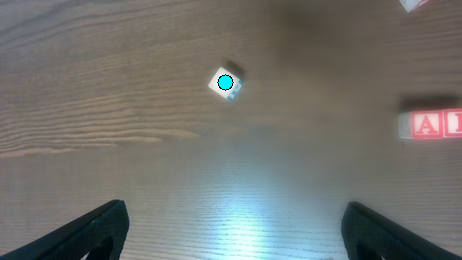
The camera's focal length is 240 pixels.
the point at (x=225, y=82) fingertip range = 0.222 metres
